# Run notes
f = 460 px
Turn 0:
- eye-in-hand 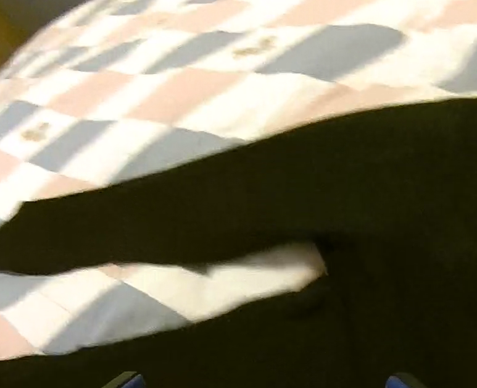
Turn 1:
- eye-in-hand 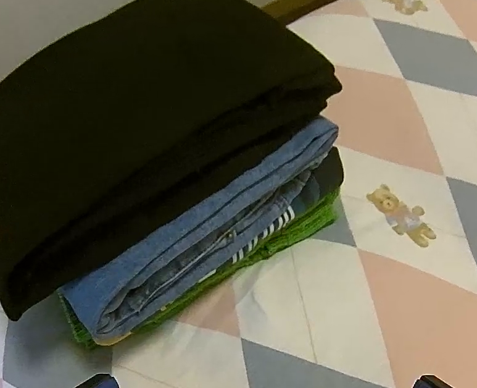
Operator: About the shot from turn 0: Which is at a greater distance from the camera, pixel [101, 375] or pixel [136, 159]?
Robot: pixel [136, 159]
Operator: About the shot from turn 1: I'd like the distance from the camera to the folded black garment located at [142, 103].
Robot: 31.7 cm
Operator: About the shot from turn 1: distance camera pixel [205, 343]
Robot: 38.5 cm
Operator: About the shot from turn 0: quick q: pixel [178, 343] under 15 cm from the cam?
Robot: no
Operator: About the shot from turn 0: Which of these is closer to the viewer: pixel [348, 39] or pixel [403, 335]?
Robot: pixel [403, 335]
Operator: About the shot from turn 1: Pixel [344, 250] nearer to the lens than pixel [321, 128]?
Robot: no
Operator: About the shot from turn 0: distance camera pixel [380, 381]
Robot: 27.5 cm
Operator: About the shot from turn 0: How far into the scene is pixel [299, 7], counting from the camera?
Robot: 72.4 cm
